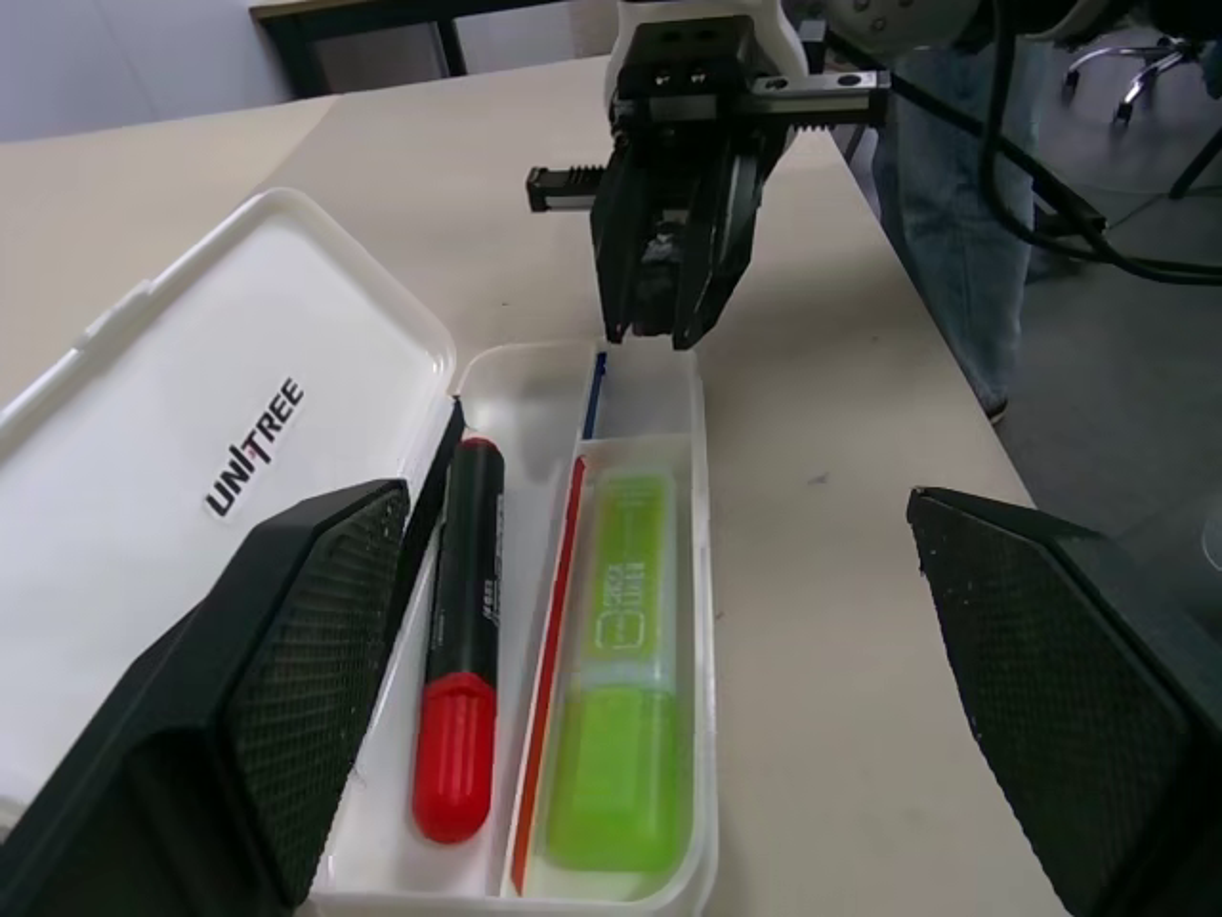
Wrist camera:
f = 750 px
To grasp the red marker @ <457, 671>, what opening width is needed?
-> 1.8cm.
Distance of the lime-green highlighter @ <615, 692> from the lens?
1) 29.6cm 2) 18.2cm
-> 2) 18.2cm
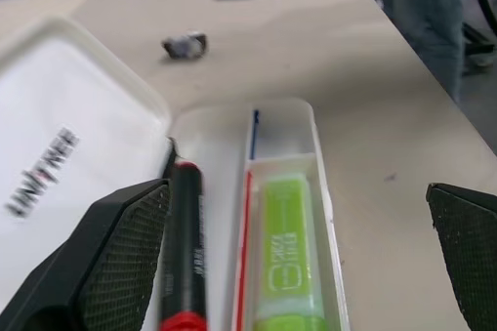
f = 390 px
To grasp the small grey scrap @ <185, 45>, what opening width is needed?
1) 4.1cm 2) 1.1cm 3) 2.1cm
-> 3) 2.1cm
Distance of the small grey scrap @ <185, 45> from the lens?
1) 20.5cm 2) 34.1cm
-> 2) 34.1cm
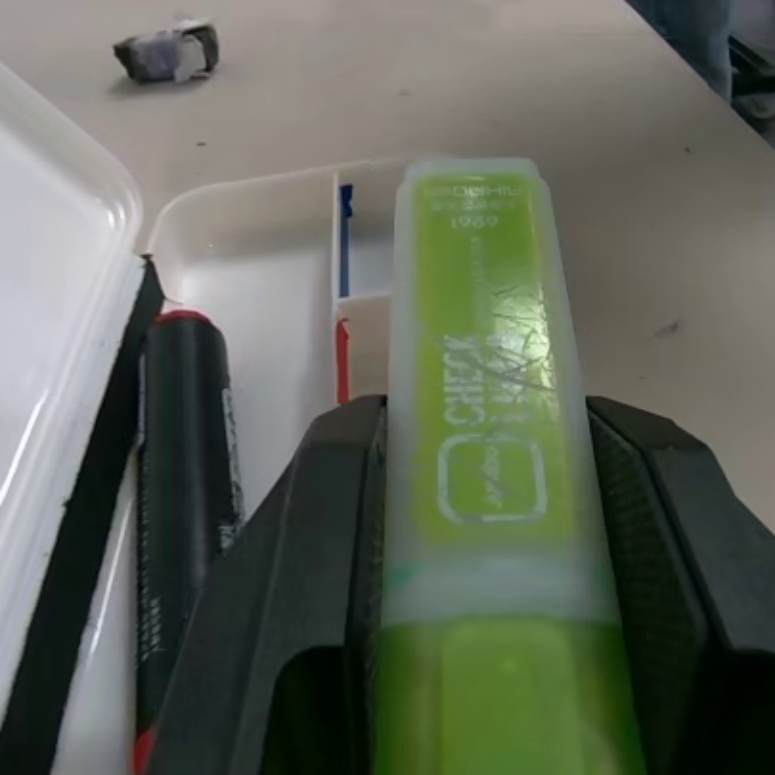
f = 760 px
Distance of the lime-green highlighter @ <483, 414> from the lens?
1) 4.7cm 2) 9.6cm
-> 2) 9.6cm
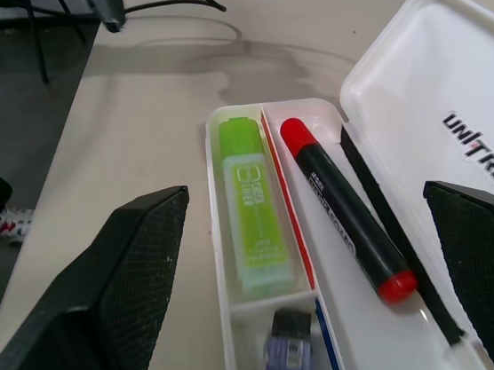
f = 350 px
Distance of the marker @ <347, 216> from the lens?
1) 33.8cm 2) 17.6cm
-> 2) 17.6cm
